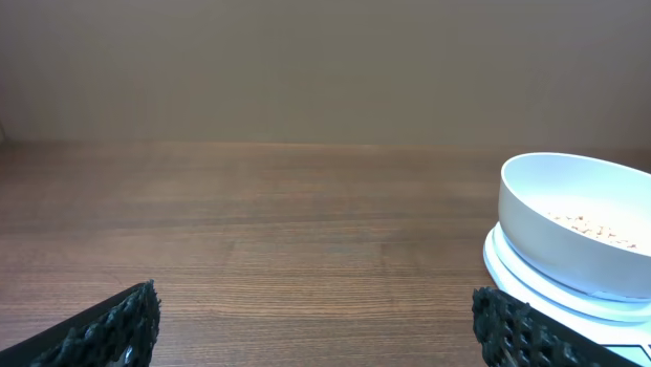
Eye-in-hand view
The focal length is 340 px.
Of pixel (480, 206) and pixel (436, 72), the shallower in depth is pixel (480, 206).
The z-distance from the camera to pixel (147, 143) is 59.7 cm.
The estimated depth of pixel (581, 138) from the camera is 63.9 cm.
